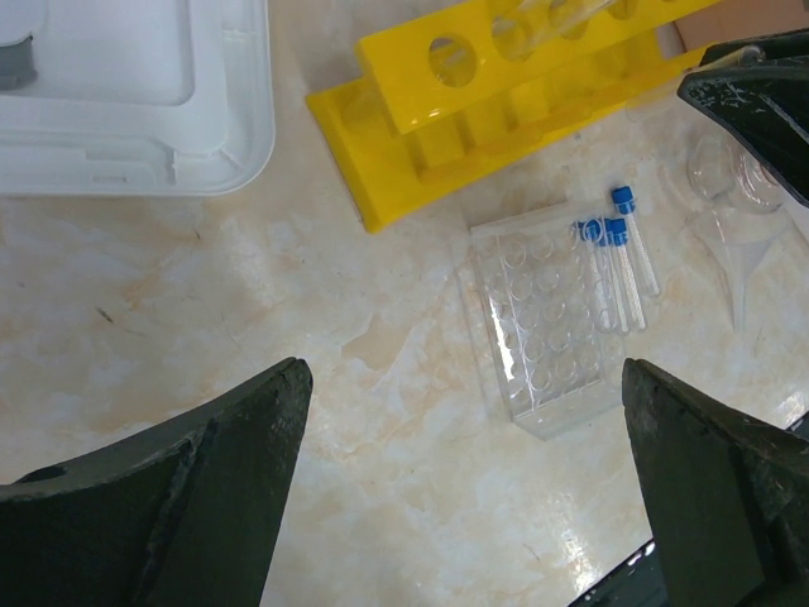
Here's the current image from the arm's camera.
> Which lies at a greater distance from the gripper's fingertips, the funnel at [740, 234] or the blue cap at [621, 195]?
The funnel.
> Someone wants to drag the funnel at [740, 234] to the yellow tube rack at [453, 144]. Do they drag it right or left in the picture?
Left.
